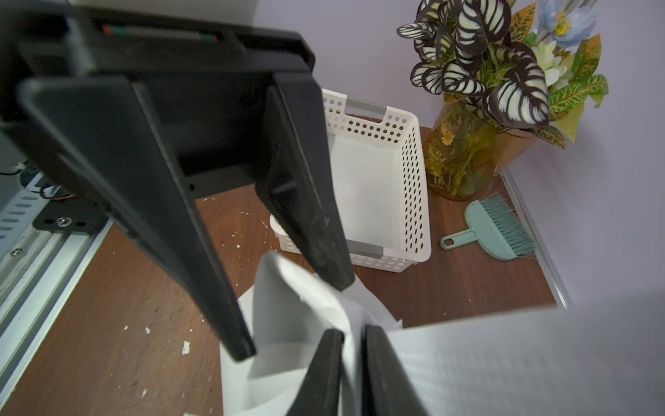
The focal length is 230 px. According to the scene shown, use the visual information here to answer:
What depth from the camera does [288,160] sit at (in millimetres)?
97

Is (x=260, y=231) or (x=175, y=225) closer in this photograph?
(x=175, y=225)

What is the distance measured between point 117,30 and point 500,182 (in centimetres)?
62.7

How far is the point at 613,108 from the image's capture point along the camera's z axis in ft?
1.176

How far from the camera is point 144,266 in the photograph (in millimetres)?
316

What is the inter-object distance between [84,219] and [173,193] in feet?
1.306

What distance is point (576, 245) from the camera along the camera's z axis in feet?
1.313

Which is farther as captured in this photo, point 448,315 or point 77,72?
point 448,315

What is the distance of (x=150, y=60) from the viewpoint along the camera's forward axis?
6.7 centimetres

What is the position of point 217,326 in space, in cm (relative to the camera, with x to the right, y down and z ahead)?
(-3.7, 3.3, 7.0)

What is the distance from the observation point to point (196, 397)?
26.0 cm

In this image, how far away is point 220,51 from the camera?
0.082m

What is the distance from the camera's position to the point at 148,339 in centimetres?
27.7

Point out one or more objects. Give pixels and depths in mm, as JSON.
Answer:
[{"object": "white perforated basket", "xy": [374, 187], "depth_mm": 466}]

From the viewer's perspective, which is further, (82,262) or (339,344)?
(82,262)

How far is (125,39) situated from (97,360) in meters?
0.350

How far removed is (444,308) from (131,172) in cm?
40.3

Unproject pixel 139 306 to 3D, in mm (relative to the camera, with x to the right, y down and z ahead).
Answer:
(-255, 114, 292)
